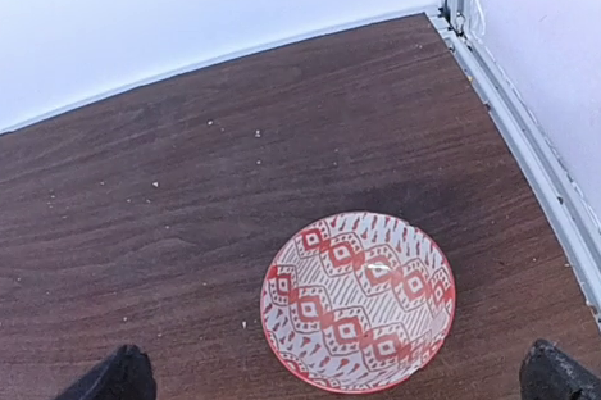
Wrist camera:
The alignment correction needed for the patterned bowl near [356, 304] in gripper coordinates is 1.8cm to the right and 13.1cm down.
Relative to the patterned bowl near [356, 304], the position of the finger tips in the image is lower.
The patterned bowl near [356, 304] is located 20.5cm from the end effector's fingertips.
